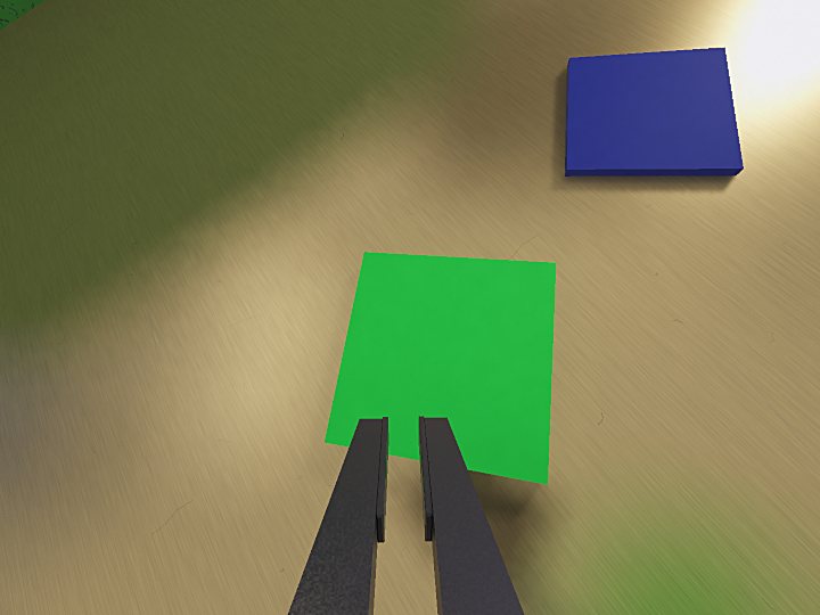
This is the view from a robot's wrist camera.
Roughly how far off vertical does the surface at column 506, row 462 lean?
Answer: Around 90 deg.
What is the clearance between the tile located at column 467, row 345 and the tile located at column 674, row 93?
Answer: Around 0.057 m.
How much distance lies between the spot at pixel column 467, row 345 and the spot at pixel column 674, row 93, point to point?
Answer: Around 0.180 m.
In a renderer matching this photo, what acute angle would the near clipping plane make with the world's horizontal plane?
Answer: Around 21 deg.
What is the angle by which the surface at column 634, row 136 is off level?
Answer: Around 0 deg.
